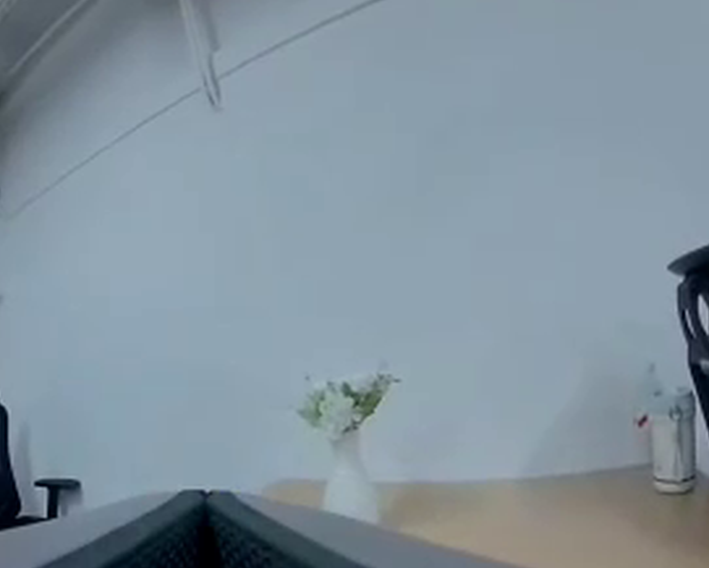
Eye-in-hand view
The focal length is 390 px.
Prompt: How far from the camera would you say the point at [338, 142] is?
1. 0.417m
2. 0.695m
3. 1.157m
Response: 3

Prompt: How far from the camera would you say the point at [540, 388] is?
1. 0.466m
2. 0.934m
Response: 2

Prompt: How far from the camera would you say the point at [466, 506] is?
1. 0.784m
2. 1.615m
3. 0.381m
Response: 1

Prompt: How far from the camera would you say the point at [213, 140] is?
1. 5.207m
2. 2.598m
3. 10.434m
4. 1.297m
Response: 4

